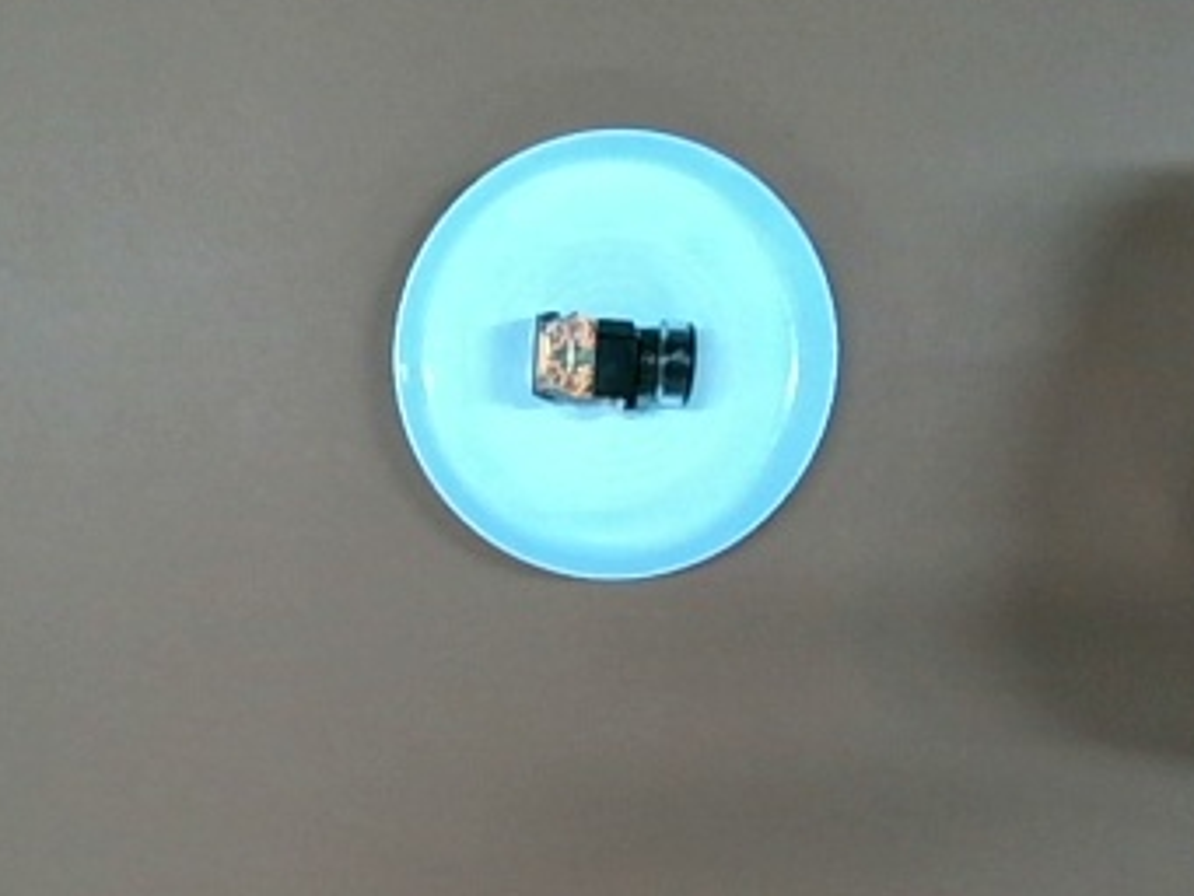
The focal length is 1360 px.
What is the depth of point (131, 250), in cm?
58.0
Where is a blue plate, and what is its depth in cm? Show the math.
Pixel: (639, 225)
Endpoints: (457, 513), (774, 196)
Span in pixels = √((774 − 457)² + (513 − 196)²) = 448 px
Physical span ≈ 18.6 cm
Distance from the camera = focal length × physical span ÷ span in pixels = 1360 × 18.6 ÷ 448 = 56.5 cm
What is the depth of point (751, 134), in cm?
57.5
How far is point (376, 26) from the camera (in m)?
0.57
